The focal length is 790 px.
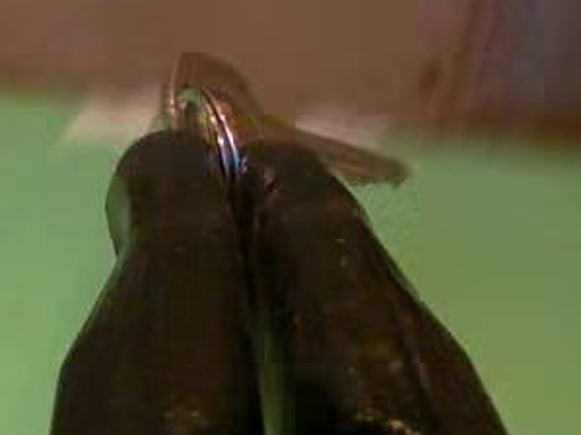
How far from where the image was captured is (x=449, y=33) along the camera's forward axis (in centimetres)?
99.7

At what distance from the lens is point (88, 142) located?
426 mm

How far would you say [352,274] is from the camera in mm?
68

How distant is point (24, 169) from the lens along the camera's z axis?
0.406m

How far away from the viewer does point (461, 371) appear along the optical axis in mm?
68
